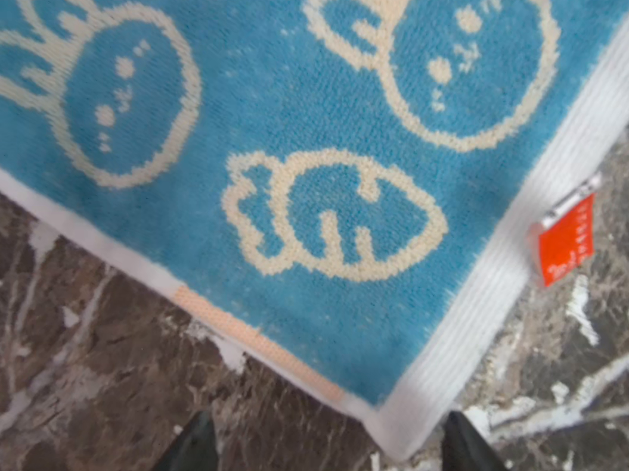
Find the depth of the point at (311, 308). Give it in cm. Maybe 12.3 cm.
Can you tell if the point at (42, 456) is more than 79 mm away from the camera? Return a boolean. true
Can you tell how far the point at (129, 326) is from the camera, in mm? 137 mm.
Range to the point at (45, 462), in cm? Maybe 14.7 cm.
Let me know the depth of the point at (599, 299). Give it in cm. The camera is 12.0 cm from the point at (599, 299).
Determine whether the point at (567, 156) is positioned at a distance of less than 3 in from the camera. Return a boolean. false
